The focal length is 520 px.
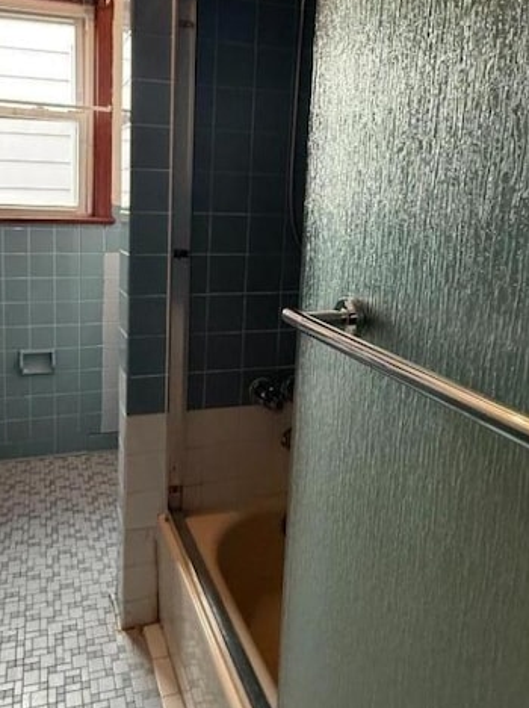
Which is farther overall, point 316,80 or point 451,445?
point 316,80

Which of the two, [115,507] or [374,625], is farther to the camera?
[115,507]

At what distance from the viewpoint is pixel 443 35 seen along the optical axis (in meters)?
0.47

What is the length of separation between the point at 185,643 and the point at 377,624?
0.90 metres

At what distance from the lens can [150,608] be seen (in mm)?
1619

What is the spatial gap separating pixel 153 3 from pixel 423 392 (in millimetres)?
1218

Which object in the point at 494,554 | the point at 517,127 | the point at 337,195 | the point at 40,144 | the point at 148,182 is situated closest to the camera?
the point at 517,127

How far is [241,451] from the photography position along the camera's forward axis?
1.68m

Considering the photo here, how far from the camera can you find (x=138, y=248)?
1328 mm

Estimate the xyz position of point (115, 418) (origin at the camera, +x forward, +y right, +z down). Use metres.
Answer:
(2.45, -0.72, 0.29)

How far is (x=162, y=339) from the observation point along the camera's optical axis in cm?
142

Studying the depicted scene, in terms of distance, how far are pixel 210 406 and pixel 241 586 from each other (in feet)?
1.71

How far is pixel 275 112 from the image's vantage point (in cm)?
146

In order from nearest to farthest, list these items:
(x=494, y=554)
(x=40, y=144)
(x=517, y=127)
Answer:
1. (x=517, y=127)
2. (x=494, y=554)
3. (x=40, y=144)

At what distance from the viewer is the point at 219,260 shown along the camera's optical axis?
1.50 meters

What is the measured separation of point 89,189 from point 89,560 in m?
1.48

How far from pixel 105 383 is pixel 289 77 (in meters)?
1.58

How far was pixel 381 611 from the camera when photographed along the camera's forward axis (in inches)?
25.2

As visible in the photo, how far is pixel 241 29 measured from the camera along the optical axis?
1340 mm

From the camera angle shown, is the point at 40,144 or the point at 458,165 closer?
the point at 458,165

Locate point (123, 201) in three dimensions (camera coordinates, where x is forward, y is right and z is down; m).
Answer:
(1.37, -0.40, -0.43)

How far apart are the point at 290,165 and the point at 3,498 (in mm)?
1715

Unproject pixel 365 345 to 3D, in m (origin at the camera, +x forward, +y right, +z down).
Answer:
(0.54, 0.09, -0.01)
